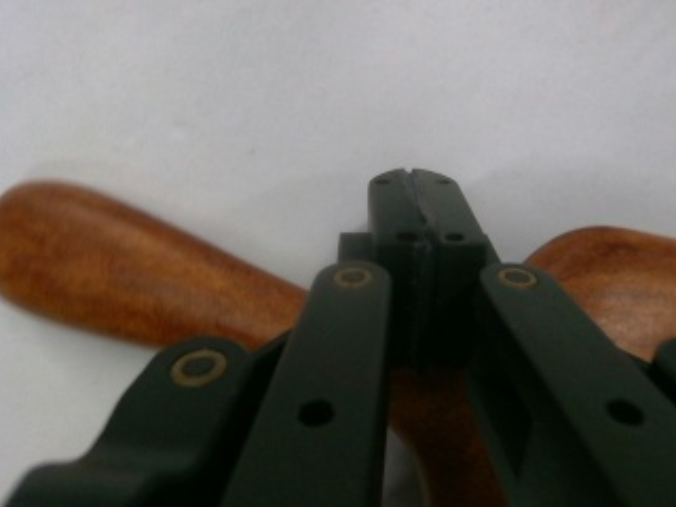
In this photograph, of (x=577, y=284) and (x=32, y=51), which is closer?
(x=577, y=284)

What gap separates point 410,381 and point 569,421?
45 millimetres

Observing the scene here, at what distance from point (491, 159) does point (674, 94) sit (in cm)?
5.2

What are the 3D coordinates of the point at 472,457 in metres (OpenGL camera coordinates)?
(0.027, -0.041, -0.091)

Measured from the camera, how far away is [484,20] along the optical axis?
0.375ft

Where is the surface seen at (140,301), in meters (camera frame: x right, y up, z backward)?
(-0.041, -0.010, -0.098)

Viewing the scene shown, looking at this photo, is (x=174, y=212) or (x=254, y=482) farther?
(x=174, y=212)

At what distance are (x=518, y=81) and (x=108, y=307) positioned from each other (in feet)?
0.361

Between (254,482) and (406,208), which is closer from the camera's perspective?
(254,482)

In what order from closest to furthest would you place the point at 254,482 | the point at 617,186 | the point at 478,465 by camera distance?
the point at 254,482
the point at 478,465
the point at 617,186

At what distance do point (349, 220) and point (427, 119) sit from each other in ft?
0.106

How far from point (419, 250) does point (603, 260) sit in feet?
0.139

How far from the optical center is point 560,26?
113 mm

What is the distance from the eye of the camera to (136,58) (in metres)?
0.118

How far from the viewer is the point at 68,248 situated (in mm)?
101

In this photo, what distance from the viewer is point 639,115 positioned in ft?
0.365

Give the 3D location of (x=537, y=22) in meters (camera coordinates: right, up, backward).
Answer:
(0.052, 0.060, -0.114)

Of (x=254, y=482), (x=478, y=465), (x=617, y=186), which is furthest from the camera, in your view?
(x=617, y=186)

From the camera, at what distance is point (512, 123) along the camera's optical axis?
0.370 feet

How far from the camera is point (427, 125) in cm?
11.4

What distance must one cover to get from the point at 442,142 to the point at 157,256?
72 mm

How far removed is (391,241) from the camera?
0.085m

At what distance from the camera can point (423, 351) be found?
8.9 centimetres
